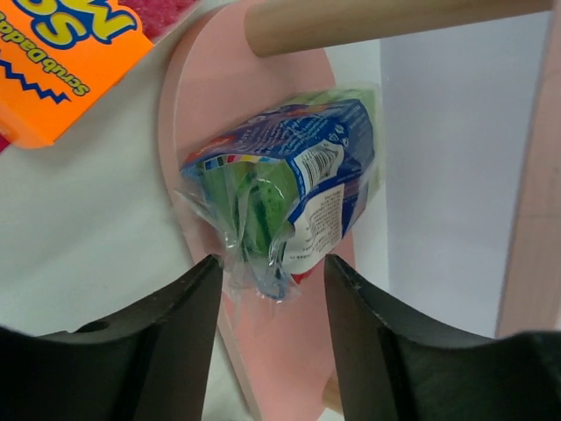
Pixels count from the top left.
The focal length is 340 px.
Which is farther out, the shelf at pixel (197, 115) or the point at (294, 203)?
shelf at pixel (197, 115)
What distance separates the point at (422, 365) from the shelf at pixel (197, 115) (centimetres)?
16.9
how far is it the point at (164, 359) to the point at (181, 185)
I need it in centimetres.
12.7
farther from camera: the point at (325, 237) than the point at (487, 288)?
Nope
does the point at (422, 365) exceed 10 cm in distance from the camera
Nope
